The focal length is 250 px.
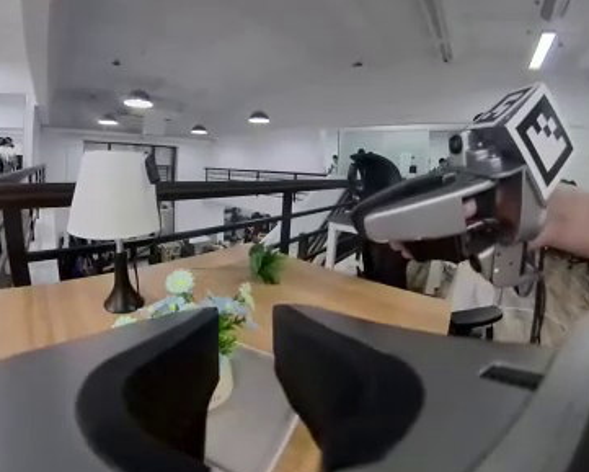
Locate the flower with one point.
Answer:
(194, 298)

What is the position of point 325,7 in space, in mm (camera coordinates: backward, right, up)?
(-2542, 614, 3042)

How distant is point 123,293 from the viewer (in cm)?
47.9

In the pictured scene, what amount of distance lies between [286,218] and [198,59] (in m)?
4.111

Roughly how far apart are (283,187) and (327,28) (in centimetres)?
338.0

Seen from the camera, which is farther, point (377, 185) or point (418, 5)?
point (418, 5)

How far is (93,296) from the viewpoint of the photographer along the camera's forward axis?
0.486 metres

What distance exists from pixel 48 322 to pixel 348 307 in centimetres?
69.0

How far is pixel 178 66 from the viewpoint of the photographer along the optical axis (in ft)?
12.023

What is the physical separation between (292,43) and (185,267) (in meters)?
4.334

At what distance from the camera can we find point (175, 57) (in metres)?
3.349

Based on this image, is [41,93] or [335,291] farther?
[41,93]

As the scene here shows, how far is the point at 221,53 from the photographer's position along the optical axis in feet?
11.437

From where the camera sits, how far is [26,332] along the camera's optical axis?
11.78 inches

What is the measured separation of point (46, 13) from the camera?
24.57 inches

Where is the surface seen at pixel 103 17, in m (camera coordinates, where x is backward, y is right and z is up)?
(-1.844, -2.495, 2.971)

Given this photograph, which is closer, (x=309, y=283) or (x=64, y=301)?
(x=64, y=301)

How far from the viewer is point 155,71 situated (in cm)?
366.4
